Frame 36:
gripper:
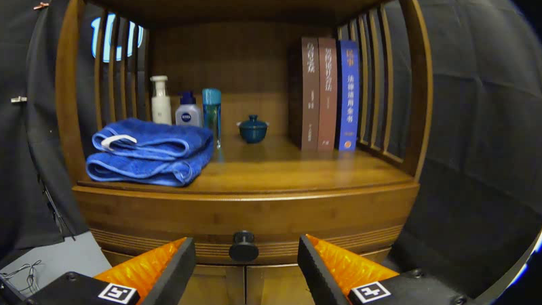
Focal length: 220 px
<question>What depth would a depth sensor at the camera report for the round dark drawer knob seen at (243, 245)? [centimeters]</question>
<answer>The depth is 24.0 centimeters.</answer>
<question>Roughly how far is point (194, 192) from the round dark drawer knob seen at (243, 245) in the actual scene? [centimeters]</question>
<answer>Somewhere around 9.7 centimeters.</answer>
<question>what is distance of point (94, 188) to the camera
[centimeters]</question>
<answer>24.2 centimeters, roughly.</answer>
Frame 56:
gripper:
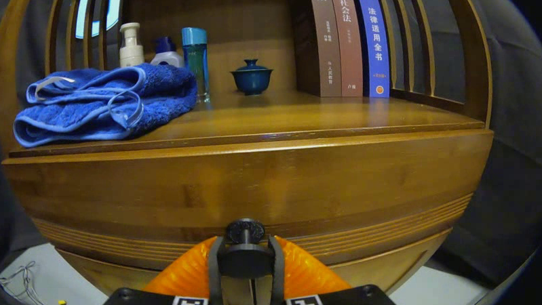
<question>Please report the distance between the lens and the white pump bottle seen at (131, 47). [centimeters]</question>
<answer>Its depth is about 27.8 centimeters.</answer>
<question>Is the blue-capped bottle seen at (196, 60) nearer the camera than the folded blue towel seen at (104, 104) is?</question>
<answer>No</answer>
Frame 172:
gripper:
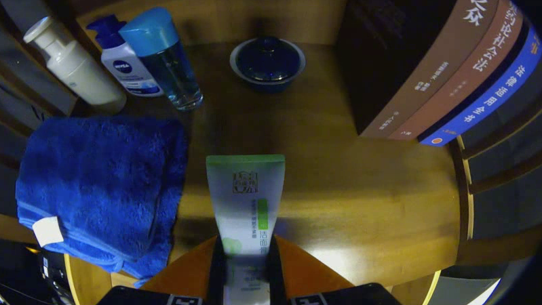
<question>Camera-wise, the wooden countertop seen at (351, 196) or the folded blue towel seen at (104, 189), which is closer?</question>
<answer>Going with the folded blue towel.</answer>
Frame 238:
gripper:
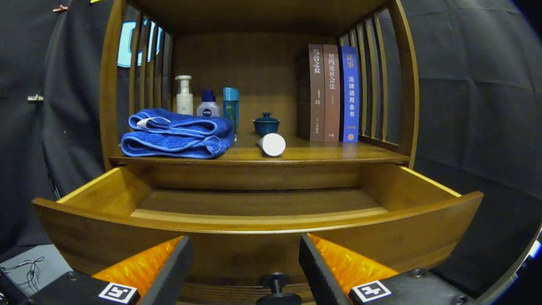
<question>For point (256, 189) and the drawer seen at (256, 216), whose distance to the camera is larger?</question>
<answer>It's point (256, 189).</answer>
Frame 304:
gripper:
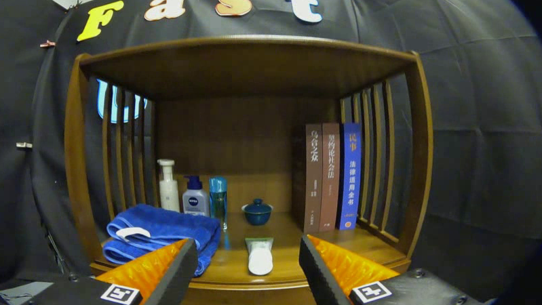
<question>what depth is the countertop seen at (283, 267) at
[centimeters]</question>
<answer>It's about 31.5 centimeters away.</answer>
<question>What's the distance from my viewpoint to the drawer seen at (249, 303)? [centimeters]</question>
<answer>Roughly 25.0 centimeters from the viewpoint.</answer>
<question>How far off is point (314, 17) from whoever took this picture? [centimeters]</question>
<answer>It's 99.7 centimeters away.</answer>
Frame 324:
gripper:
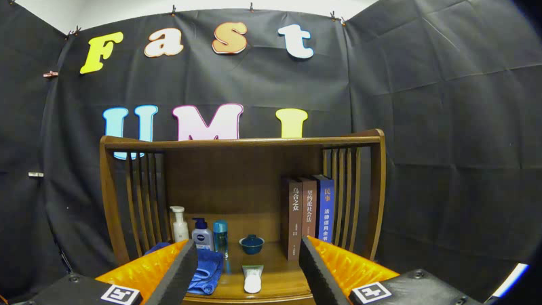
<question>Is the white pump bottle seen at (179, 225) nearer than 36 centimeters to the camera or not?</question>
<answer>No</answer>
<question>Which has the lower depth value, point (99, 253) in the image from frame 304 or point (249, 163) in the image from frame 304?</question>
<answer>Point (99, 253) in the image from frame 304 is closest.</answer>
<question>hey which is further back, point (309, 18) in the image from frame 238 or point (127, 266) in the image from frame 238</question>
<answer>Point (309, 18) in the image from frame 238 is the farther one.</answer>
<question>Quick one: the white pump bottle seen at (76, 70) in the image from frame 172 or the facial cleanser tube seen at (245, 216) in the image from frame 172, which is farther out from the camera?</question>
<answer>That would be the white pump bottle.</answer>
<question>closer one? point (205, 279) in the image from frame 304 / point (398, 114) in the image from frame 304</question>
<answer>Looks like point (205, 279) in the image from frame 304.</answer>
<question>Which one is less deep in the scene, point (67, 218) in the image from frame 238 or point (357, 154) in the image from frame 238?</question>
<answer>Point (67, 218) in the image from frame 238.</answer>
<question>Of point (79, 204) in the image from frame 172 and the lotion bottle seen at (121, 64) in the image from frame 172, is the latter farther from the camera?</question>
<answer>Yes</answer>
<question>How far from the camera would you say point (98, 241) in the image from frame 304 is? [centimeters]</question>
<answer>I'd say 25.3 centimeters.</answer>
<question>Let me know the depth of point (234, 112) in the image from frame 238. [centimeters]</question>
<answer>Depth: 52.4 centimeters.</answer>
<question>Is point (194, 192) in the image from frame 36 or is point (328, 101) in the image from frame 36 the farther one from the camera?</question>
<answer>Farther: point (328, 101) in the image from frame 36</answer>
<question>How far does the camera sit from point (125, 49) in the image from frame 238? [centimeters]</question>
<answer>Maybe 79.7 centimeters.</answer>
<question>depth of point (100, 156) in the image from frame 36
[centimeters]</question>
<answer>That's 24.6 centimeters.</answer>
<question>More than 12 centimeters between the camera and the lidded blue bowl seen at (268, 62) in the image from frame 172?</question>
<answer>Yes</answer>
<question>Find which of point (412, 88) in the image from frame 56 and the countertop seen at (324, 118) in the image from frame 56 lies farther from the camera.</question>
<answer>Point (412, 88) in the image from frame 56 is deeper.</answer>
